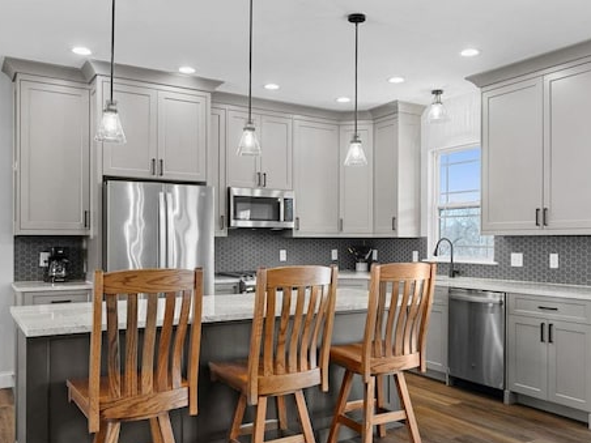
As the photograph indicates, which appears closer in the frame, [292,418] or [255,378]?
[255,378]

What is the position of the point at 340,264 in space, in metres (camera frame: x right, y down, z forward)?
(0.53, 0.50, 6.47)

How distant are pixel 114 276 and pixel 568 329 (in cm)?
299

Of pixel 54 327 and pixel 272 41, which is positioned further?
pixel 272 41

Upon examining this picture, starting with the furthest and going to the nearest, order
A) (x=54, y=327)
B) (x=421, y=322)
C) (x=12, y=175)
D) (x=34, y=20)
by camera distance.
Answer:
1. (x=12, y=175)
2. (x=34, y=20)
3. (x=421, y=322)
4. (x=54, y=327)

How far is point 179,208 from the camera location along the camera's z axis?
464cm

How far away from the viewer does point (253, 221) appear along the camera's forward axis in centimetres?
541

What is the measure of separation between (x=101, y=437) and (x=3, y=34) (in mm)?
2894

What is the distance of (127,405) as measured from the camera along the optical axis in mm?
2242

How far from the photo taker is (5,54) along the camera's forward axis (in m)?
4.34

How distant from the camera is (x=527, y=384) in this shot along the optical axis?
3.93 meters

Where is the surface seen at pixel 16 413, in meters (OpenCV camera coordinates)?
(-1.45, 1.00, 2.96)

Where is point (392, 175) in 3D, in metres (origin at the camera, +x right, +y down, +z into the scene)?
(1.01, -0.47, 5.74)

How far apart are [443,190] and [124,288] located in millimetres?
4149

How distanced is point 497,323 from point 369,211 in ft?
7.13

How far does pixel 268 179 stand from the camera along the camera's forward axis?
5.63 metres

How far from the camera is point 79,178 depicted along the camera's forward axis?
4.68m

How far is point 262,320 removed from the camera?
247cm

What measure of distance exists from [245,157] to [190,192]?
934 millimetres

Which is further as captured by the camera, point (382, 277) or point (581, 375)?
point (581, 375)

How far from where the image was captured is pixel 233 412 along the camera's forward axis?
9.86ft

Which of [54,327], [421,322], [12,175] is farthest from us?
[12,175]

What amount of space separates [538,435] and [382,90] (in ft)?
10.7
